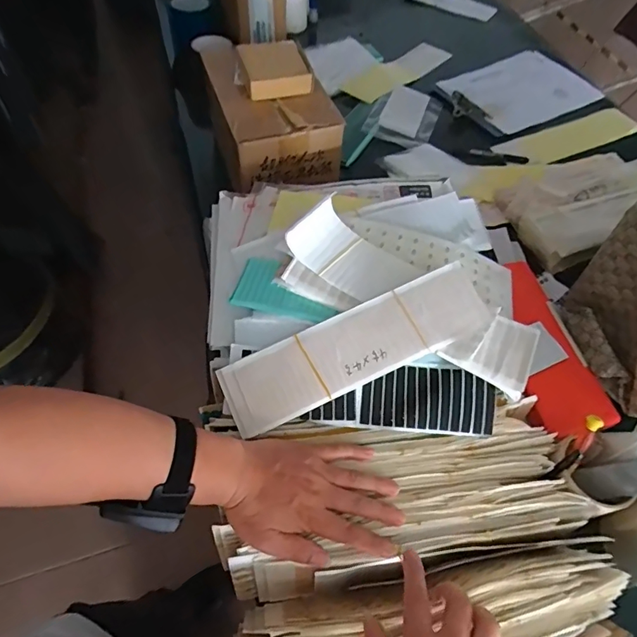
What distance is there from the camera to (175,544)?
1.20 metres

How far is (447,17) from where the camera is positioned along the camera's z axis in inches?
47.51

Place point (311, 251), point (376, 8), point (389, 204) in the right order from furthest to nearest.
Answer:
point (376, 8)
point (389, 204)
point (311, 251)

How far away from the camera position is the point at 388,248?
56.6cm

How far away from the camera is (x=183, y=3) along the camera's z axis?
3.195 feet

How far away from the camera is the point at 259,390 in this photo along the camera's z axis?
48.9 centimetres

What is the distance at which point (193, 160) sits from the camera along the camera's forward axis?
0.95 metres

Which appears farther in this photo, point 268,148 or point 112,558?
point 112,558

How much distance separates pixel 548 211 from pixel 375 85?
18.25 inches

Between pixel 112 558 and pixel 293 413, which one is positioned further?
pixel 112 558

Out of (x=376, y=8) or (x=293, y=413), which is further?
(x=376, y=8)

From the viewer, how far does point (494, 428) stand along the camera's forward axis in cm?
50.4

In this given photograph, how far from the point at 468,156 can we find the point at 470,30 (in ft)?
1.81

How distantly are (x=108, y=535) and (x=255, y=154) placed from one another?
1.05 meters

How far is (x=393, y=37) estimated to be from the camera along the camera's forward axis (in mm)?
1252

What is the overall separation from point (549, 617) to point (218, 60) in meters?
0.87

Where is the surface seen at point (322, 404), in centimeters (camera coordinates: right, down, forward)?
(0.4, 9.2, 48.7)

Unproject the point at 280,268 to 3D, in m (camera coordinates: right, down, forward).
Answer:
(-0.045, -0.058, 0.538)

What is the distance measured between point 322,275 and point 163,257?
4.656 ft

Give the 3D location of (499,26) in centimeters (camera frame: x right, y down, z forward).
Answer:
(46.0, -73.9, 116.5)

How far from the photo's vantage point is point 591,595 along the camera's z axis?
42.5cm

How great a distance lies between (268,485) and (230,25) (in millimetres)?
964

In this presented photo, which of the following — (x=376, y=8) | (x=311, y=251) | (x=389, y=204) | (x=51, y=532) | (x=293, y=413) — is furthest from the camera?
(x=376, y=8)
